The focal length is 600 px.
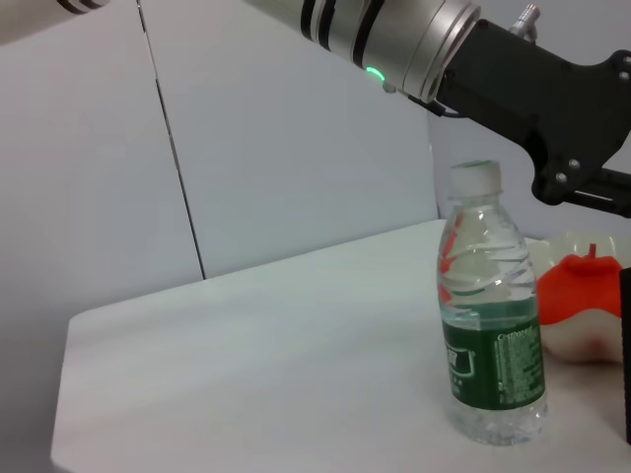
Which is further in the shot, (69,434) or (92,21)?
(92,21)

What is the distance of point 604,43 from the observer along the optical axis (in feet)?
2.04

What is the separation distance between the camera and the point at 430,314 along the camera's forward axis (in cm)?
62.0

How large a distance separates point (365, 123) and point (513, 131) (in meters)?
0.61

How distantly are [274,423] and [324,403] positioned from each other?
0.04 m

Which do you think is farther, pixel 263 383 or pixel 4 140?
pixel 4 140

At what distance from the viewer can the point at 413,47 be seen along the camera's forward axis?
1.094 feet

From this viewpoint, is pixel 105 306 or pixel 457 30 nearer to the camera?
pixel 457 30

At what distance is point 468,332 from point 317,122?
597mm

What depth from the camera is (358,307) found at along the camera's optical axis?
674mm

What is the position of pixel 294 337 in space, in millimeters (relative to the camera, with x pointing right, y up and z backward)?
(-29, -104, -621)

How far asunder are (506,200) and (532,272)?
48.6 centimetres

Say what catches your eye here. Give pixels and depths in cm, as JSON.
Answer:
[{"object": "bottle", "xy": [492, 344], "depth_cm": 36.9}]

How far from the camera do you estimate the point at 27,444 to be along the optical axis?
2.821 feet

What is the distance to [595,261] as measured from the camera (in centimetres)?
47.8

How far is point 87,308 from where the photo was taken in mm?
852

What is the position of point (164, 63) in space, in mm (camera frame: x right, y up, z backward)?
(-218, 241, -830)

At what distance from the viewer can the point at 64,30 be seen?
78.2cm
